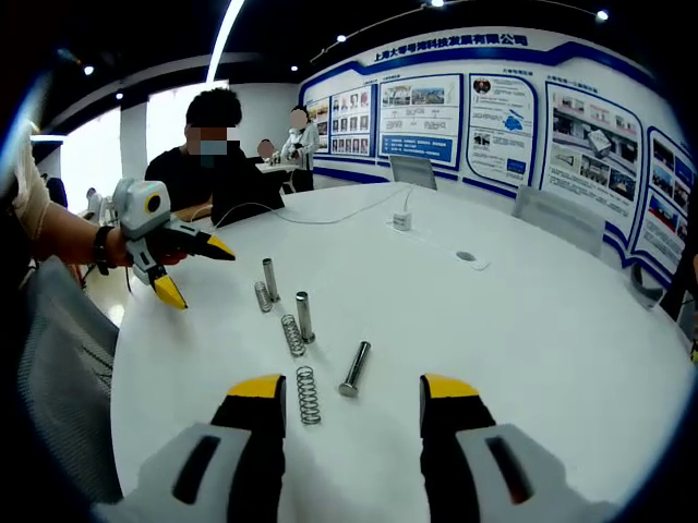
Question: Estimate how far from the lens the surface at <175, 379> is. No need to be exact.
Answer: The depth is 16 centimeters.

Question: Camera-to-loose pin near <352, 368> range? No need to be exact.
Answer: That's 19 centimeters.

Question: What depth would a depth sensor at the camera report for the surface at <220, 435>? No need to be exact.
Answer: It's about 5 centimeters away.

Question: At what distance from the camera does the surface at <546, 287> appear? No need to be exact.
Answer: Roughly 32 centimeters from the viewpoint.

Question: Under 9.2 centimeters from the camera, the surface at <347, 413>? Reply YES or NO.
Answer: NO

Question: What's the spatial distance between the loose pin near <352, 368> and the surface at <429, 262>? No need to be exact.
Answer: Estimated: 26 centimeters.

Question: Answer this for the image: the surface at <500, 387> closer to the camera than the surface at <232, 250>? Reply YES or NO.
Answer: YES

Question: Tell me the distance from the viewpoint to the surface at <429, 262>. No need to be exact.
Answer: Close to 39 centimeters.

